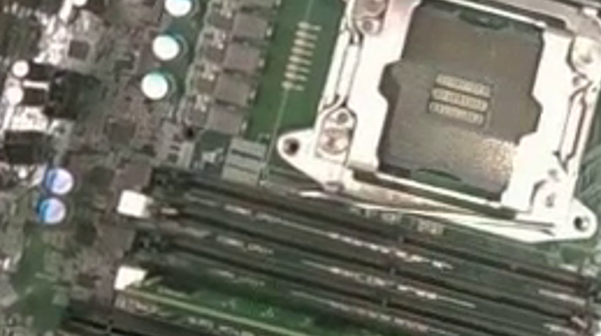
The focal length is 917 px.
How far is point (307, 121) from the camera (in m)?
0.292
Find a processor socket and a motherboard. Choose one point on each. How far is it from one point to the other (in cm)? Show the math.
Processor socket: pixel (449, 95), depth ≈ 29.1 cm
Motherboard: pixel (449, 211), depth ≈ 29.0 cm
Gap in the image plane ≈ 3.7 cm
Depth gap = 29.1 - 29.0 = 0.1 cm
Distance = √(gap in the image plane² + depth gap²) = √(3.7² + 0.1²) = 3.7 cm
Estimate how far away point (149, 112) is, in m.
0.291
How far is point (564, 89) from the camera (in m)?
0.290
